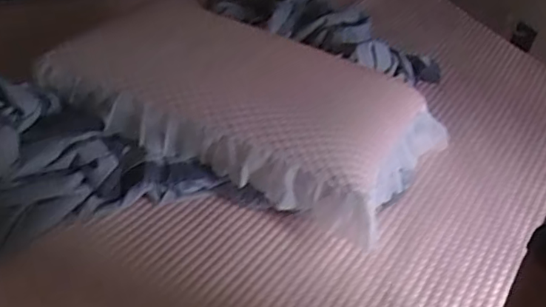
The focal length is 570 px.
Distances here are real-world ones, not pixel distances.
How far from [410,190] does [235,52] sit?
1.472ft

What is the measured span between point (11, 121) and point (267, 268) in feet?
1.719

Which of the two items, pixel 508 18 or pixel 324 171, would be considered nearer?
pixel 324 171

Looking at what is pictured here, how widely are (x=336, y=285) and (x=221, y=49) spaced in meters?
0.532

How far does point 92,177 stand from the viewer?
0.995 m

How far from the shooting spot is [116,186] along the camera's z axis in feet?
3.261

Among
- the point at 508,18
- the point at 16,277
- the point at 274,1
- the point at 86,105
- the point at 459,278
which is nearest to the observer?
the point at 16,277

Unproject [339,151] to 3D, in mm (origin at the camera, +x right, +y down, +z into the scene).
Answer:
(112, -4, 965)

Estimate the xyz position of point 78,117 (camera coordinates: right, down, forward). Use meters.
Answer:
(-0.366, -0.068, 1.068)

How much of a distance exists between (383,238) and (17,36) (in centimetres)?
106.8

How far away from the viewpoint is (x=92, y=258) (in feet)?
3.067

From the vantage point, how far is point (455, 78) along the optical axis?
137.3 centimetres

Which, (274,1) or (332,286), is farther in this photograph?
(274,1)

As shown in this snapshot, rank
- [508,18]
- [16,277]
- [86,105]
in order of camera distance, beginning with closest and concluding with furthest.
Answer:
[16,277], [86,105], [508,18]

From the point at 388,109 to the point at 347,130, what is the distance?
0.428 ft

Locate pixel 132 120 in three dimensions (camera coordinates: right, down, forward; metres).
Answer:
(-0.257, -0.060, 1.046)

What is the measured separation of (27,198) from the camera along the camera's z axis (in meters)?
0.942

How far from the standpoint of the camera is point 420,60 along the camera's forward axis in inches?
55.27

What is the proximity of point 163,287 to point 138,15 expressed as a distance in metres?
0.627

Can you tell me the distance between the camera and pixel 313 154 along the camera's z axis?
950 mm

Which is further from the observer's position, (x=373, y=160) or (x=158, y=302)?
(x=373, y=160)

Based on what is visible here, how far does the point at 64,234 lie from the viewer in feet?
3.106

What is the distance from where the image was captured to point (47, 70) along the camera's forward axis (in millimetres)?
1121
